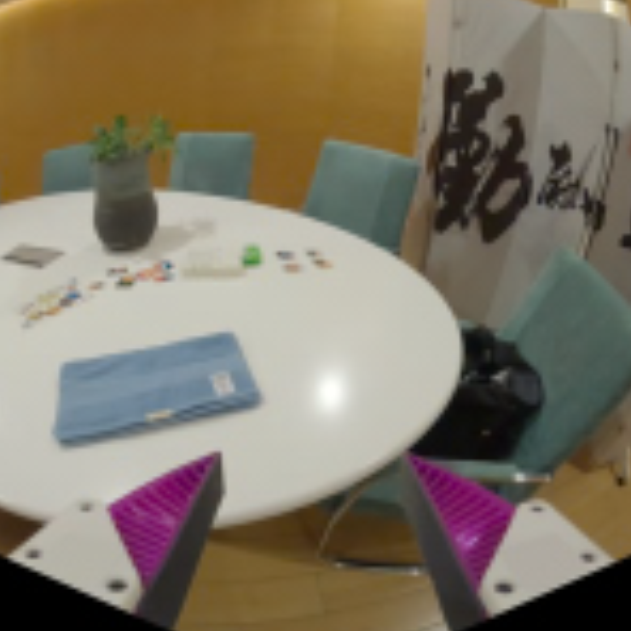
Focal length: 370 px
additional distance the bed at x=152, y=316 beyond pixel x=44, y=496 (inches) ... no bed in view
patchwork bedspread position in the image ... no patchwork bedspread in this image
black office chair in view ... NO
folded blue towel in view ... YES
